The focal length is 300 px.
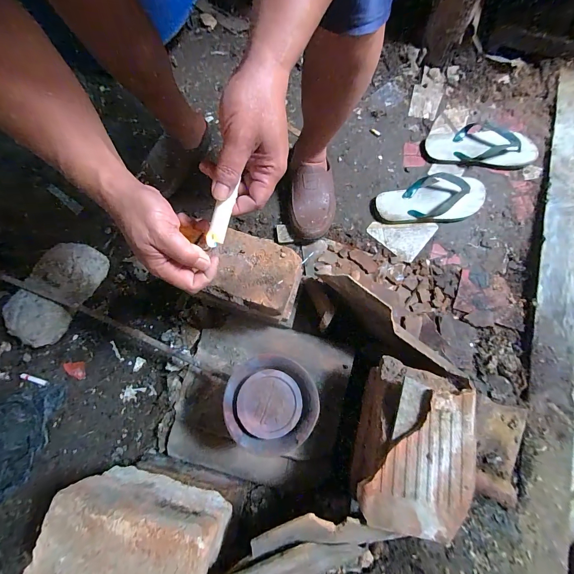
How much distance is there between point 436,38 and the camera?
796 millimetres

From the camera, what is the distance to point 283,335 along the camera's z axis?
1.865 feet

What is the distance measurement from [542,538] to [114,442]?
0.767m

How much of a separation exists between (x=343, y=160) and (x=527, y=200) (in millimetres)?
463

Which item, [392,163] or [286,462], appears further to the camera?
[392,163]

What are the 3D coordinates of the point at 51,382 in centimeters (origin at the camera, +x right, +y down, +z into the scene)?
(-46.9, 19.1, 59.0)

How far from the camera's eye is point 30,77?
0.875ft

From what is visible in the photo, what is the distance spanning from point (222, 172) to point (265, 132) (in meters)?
0.052

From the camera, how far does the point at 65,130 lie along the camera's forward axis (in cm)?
27.2

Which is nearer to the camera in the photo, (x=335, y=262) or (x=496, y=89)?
(x=335, y=262)

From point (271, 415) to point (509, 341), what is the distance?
533 mm

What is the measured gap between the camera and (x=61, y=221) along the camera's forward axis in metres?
0.730

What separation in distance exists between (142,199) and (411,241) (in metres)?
0.607

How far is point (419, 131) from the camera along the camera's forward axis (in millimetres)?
808

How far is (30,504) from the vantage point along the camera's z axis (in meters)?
0.508

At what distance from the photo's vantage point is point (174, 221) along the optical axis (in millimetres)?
295

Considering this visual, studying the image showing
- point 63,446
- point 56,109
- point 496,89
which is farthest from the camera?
point 496,89

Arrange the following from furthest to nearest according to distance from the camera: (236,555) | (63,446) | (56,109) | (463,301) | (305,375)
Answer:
(463,301), (63,446), (236,555), (305,375), (56,109)

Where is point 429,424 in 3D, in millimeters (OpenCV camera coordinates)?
(179, 173, 372)

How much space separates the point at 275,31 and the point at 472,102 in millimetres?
854

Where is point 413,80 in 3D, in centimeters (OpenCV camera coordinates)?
(35.7, -58.2, 83.6)

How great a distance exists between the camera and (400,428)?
1.262ft

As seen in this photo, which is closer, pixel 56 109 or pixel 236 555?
pixel 56 109
